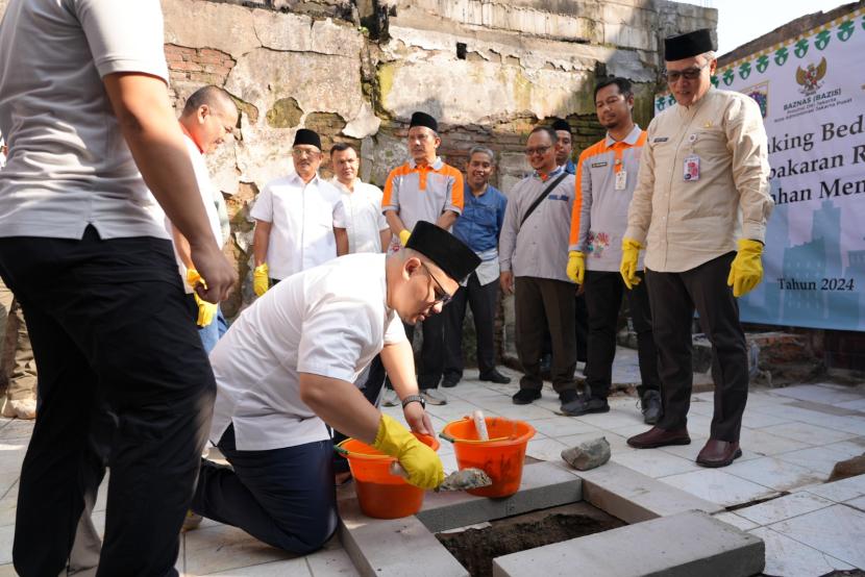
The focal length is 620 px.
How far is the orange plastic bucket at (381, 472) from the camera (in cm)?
209.6
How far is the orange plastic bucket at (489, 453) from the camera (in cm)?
222.9
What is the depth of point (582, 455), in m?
2.584
